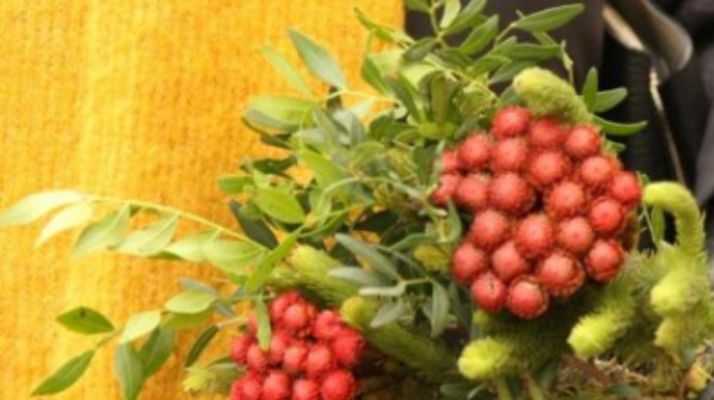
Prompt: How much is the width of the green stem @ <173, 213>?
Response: That'd be about 3 mm.

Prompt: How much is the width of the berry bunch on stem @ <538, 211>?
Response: That'd be about 73 mm.

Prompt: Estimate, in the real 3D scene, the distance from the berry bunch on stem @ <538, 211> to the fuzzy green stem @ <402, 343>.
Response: They're about 82 mm apart.

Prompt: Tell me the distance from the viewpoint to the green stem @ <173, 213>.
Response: Somewhere near 1000 mm.

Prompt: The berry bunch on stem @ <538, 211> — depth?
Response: Somewhere near 931 mm.

